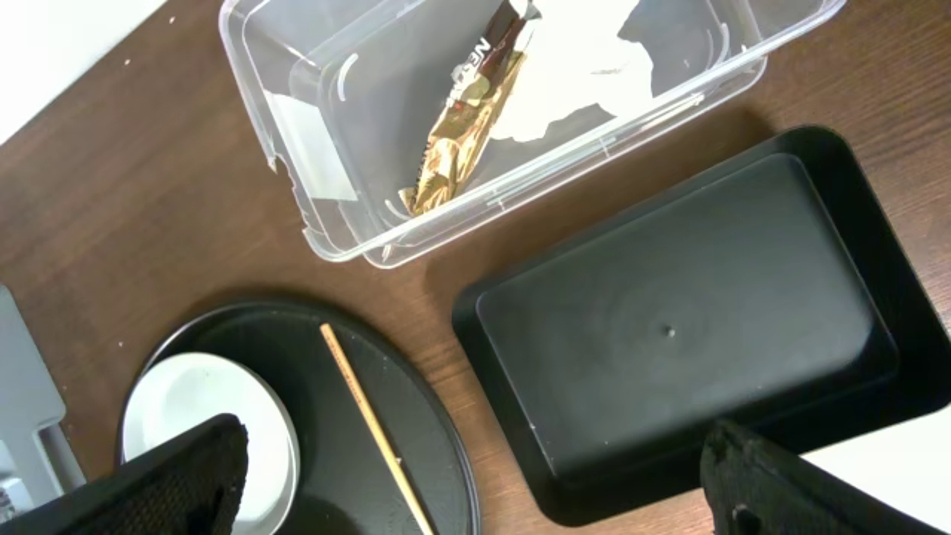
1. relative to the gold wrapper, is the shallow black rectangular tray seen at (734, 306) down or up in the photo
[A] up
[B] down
B
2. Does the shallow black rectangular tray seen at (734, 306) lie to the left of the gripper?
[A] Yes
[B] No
B
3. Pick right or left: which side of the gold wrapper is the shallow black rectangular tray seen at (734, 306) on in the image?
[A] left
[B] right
B
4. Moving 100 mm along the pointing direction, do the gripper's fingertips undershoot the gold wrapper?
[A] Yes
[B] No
A
